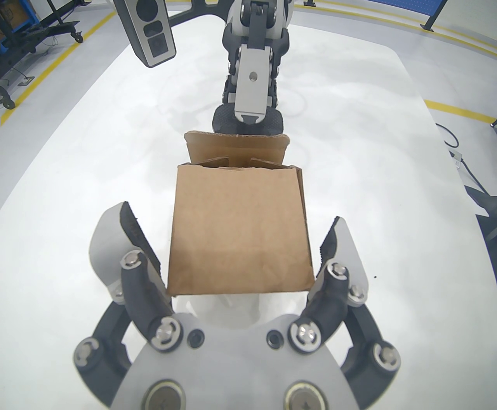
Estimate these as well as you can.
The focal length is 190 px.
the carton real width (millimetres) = 82
